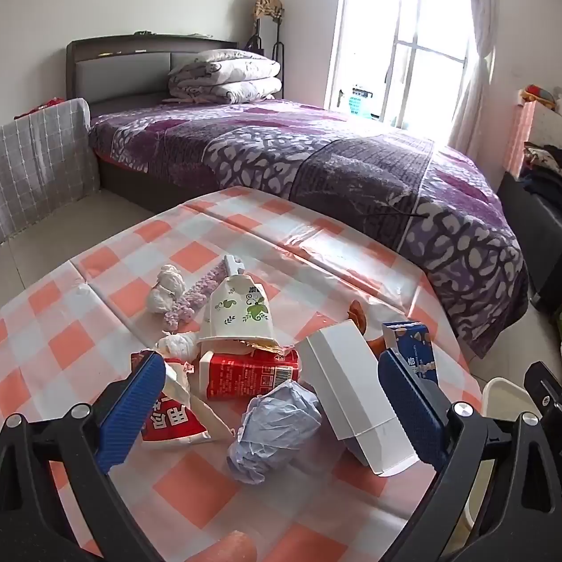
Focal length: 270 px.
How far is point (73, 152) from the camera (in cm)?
93.5
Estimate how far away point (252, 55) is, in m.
1.449
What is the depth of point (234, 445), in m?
0.191
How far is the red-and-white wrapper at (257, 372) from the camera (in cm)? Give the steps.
Real size ≈ 9.0 cm
Edges: (198, 375), (299, 371)
Size in pixels = √((299 - 198)² + (375 - 371)²) = 101 px
Depth = focal length × real size / size in pixels = 270 × 9.0 / 101 = 24.1 cm
